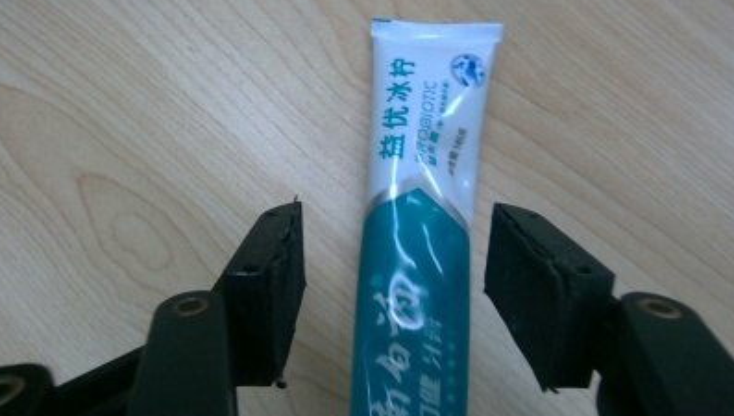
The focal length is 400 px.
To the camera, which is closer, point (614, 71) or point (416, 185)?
point (416, 185)

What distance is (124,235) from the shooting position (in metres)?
0.133

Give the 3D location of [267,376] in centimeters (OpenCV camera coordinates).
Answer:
(-1.8, 3.1, 7.4)

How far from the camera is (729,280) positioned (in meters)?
0.139

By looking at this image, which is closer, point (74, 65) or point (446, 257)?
point (446, 257)

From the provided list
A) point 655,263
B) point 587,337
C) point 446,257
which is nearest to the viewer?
point 587,337

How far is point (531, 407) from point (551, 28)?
0.138 meters

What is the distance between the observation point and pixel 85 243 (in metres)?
0.131

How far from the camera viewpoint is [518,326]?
86mm

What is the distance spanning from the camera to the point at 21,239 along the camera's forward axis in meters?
0.131

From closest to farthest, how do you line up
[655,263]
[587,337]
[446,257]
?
[587,337]
[446,257]
[655,263]

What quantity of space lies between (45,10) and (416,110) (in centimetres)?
14.6

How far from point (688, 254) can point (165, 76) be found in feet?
0.646

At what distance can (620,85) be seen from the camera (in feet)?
0.502

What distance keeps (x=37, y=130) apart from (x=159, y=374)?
0.134m

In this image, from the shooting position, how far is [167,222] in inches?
5.28

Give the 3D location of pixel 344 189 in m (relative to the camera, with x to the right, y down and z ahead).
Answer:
(-0.008, -0.006, 0.139)

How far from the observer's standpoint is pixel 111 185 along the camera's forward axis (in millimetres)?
136

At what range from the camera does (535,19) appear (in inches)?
6.20

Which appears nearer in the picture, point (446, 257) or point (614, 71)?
point (446, 257)

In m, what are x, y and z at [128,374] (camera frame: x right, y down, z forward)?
(-0.038, 0.026, 0.063)

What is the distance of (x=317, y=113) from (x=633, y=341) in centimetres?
11.6

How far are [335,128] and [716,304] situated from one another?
14.4 centimetres
